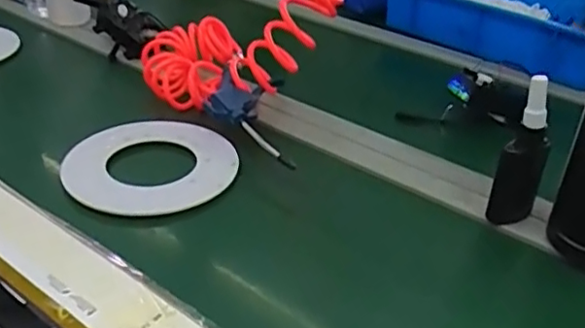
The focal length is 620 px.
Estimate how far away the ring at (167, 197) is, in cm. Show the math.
Endpoints: (60, 166), (239, 165)
True size ≈ 20.4 cm
Apparent size = sqrt((239 - 60)^2 + (166 - 165)^2) = 179 px
Distance = focal length * true size / apparent size = 620 * 20.4 / 179 = 70.7 cm
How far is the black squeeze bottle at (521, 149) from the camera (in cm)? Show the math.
Endpoints: (547, 76), (502, 224)
True size ≈ 15.7 cm
Apparent size = sqrt((547 - 502)^2 + (224 - 76)^2) = 155 px
Distance = focal length * true size / apparent size = 620 * 15.7 / 155 = 62.8 cm
